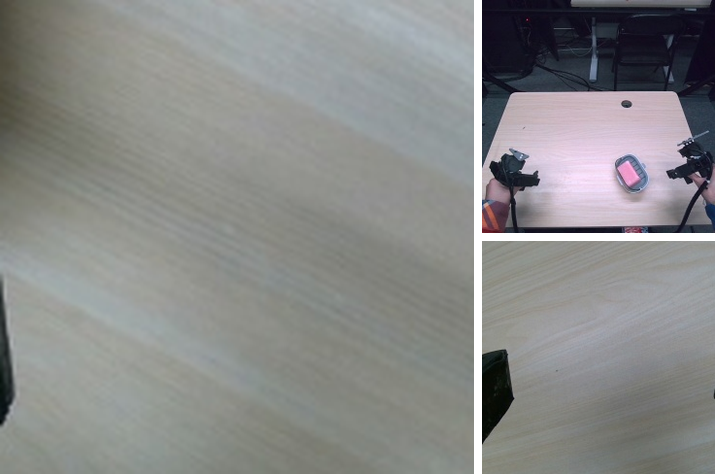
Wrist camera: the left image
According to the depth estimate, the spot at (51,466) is 19.5 centimetres from the camera.
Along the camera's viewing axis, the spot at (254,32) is 19.7 centimetres out.
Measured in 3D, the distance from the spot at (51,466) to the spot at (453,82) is 15.9 centimetres.
